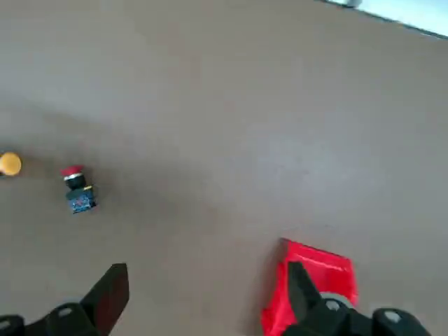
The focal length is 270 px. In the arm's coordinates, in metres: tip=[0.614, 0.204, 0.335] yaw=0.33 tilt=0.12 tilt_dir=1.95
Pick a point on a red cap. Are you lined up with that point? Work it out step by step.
Red cap: pixel (73, 169)
Where the gripper would land: (221, 200)
Gap right in the image ≈ -0.247 m
Gap up in the image ≈ 0.055 m
Image right, in the arm's axes = (cos(yaw), sin(yaw)) = (cos(0.33), sin(0.33)) = (0.946, 0.324)
Image up, in the arm's axes = (-sin(yaw), cos(yaw)) = (-0.324, 0.946)
Move = gap right × image right + gap up × image up = -0.247 × (0.946, 0.324) + 0.055 × (-0.324, 0.946) = (-0.251, -0.028) m
Target = tip + move = (0.614, 0.204) + (-0.251, -0.028) = (0.363, 0.176) m
Distance to move = √((-0.251)² + (-0.028)²) = 0.253 m
Lined up (within 0.02 m)? 0.253 ≥ 0.02, so no
